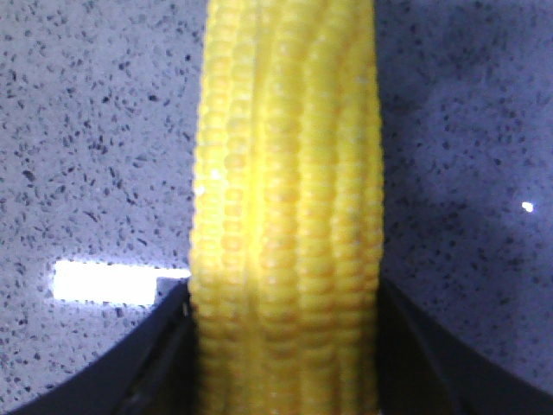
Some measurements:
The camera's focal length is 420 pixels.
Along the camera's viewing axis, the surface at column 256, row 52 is 8.8 cm out.
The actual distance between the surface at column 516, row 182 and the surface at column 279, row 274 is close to 9.3 cm.
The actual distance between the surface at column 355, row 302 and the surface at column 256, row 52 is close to 5.5 cm.
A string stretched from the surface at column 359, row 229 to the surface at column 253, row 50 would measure 4.3 cm.
